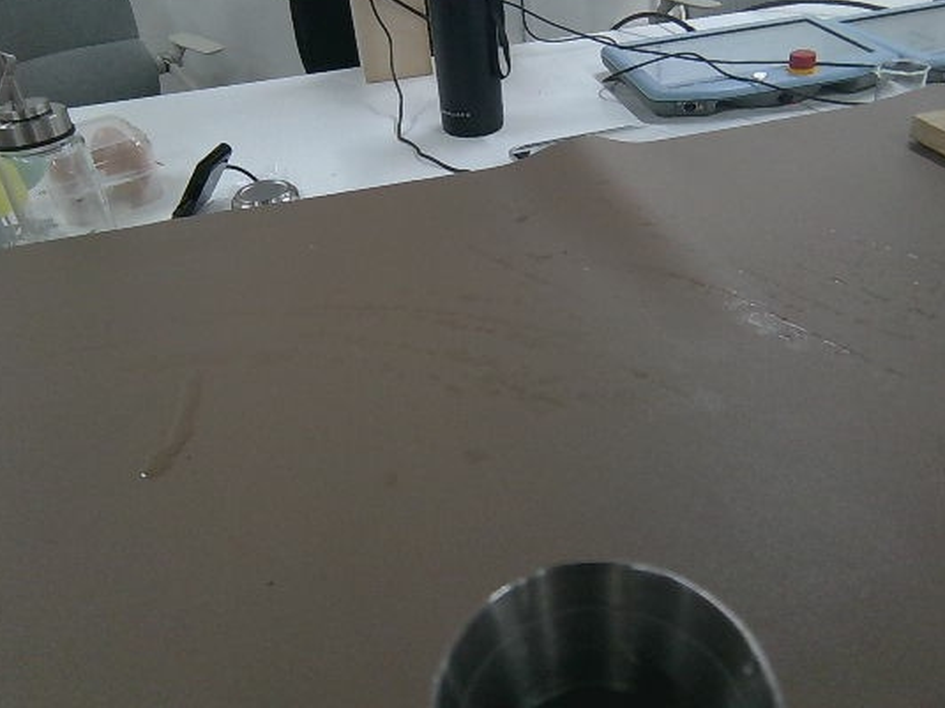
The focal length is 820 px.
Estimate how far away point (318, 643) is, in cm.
25.4
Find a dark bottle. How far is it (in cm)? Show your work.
Pixel: (458, 0)
Opposite edges: (429, 27), (500, 19)
Size in pixels = √((500 − 429)² + (27 − 19)²) = 71 px
Physical size ≈ 7.4 cm
Depth = focal length × physical size ÷ size in pixels = 820 × 7.4 ÷ 71 = 85.5 cm
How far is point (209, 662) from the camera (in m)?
0.25
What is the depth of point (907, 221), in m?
0.46
